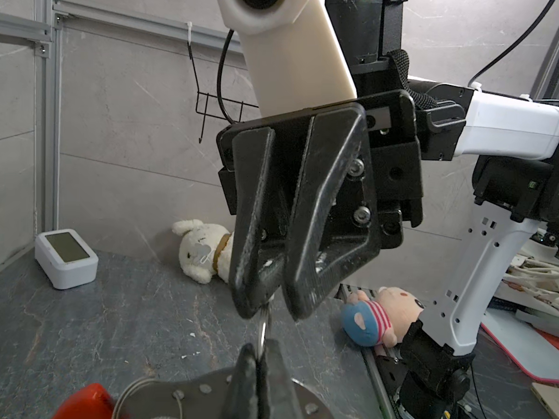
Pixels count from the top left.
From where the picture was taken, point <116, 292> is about 61 centimetres away.
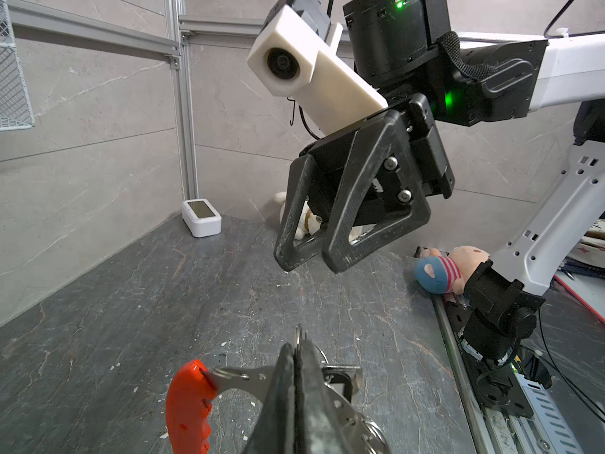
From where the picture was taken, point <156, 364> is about 38 centimetres away.
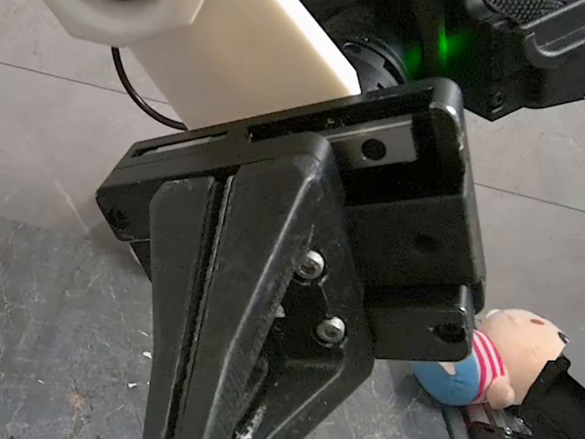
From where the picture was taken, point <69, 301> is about 59 centimetres away.
